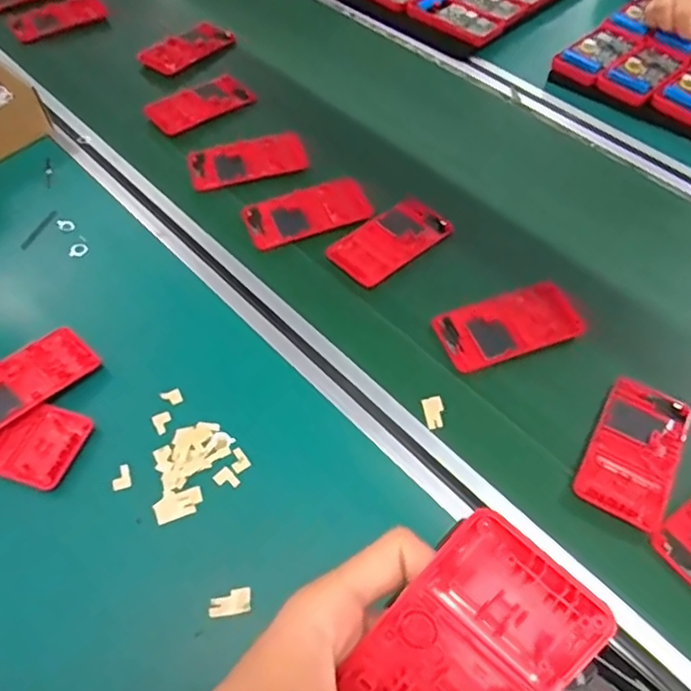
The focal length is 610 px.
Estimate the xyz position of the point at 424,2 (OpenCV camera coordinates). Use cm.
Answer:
(10.8, -47.1, 84.4)

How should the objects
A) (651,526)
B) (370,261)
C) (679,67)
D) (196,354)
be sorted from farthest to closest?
(679,67)
(196,354)
(370,261)
(651,526)

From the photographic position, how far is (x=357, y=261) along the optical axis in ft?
1.87

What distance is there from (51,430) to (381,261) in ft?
1.03

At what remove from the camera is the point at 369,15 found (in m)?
0.86

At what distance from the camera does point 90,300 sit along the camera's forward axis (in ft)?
2.02

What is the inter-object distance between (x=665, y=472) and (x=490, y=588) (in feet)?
0.97

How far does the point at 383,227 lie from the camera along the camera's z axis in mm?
612

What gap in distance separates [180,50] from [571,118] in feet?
1.65

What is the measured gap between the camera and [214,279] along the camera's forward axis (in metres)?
0.64

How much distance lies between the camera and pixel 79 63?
898mm

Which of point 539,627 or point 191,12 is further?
point 191,12

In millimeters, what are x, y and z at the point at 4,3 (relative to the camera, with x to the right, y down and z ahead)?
(-506, -507, 912)

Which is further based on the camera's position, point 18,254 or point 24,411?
point 18,254

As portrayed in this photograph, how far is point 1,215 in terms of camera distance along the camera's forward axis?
24.35 inches

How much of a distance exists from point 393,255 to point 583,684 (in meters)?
0.38

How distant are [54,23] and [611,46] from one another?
0.74m

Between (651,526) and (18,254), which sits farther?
(18,254)

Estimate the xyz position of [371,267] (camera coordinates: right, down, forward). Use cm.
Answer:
(2.5, -7.3, 57.3)

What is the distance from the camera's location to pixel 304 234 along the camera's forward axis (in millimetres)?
607

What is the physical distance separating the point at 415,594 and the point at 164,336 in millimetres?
499

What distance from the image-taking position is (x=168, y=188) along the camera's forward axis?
65.8cm

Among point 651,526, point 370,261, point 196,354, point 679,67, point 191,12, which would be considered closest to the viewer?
point 651,526
